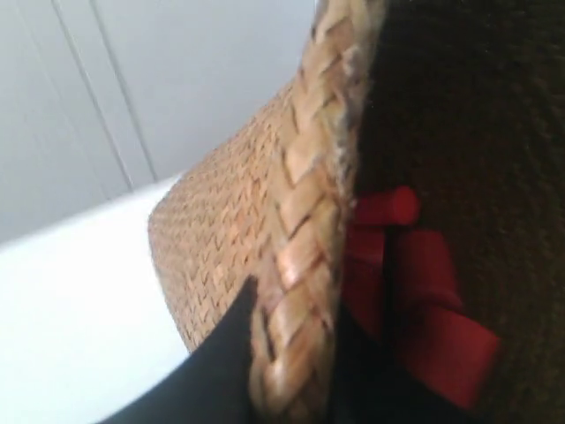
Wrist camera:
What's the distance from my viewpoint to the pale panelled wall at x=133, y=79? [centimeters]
57.7 cm

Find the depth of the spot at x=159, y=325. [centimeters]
48.4 cm

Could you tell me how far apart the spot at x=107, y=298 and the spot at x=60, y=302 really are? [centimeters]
5.6 cm

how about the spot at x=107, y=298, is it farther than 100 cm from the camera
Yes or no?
No

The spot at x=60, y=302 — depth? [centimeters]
52.5 cm

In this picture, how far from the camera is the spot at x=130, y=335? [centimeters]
47.7 cm

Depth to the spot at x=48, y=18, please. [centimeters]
50.7 cm

